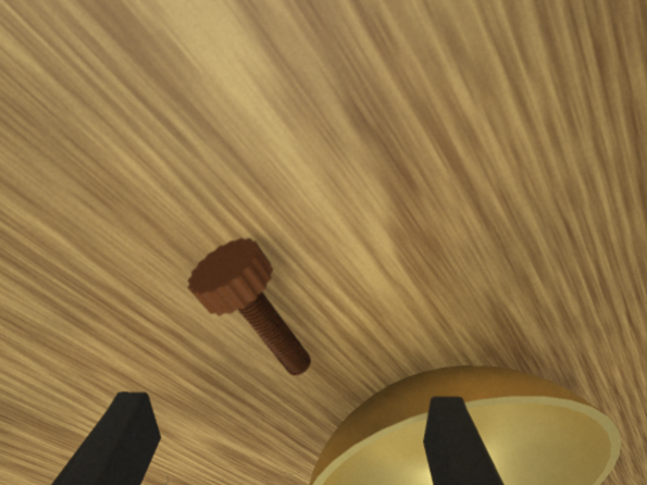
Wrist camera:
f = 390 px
Estimate depth: the bolt at (240, 284). Measure in inches.

3.4 in

I'm trying to figure out if the bowl at (515, 437) or pixel (208, 387) is closer to the camera. Which?

pixel (208, 387)

Along the viewing direction, how far away is pixel (199, 116)? Measure in inches.

3.3 in

Say how far pixel (542, 67) is from pixel (199, 116). Measure in inches.

2.9 in

Tell me the distance from the viewpoint to pixel (542, 67). Measure in inches.

3.3 in

